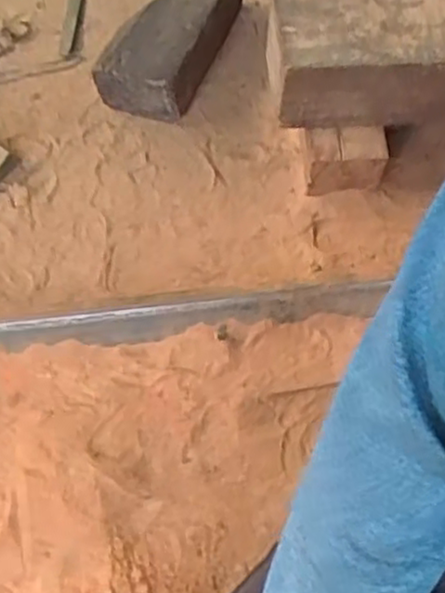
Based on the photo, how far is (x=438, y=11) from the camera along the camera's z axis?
1.246 metres

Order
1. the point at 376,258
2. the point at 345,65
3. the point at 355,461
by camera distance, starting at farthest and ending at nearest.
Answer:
the point at 376,258, the point at 345,65, the point at 355,461

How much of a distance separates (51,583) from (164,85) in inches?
36.44

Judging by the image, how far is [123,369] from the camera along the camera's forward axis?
1319mm

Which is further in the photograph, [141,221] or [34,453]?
[141,221]

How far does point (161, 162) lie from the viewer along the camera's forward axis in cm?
149.5

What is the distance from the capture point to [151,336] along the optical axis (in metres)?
1.331

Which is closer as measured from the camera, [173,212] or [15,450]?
[15,450]

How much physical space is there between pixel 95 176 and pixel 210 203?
0.253 m

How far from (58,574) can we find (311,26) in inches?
39.85

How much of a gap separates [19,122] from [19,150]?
7.1 centimetres

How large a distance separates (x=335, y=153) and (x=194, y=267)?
13.62 inches

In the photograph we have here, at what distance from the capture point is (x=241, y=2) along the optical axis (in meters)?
1.580

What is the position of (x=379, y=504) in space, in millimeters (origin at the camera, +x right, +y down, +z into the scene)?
(87, 115, 408)

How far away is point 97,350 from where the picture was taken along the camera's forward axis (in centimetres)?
132.0

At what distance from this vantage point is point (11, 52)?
62.82 inches

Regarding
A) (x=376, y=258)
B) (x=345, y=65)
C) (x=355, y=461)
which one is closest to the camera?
(x=355, y=461)

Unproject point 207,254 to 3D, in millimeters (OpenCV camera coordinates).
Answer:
(-29, -82, 1404)

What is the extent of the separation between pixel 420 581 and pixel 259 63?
1350 millimetres

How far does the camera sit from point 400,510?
1.325 feet

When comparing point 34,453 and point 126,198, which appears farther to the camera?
point 126,198

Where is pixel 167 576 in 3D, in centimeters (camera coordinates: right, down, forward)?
(-8.8, 45.2, 119.9)

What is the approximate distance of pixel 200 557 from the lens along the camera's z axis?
122.9 cm
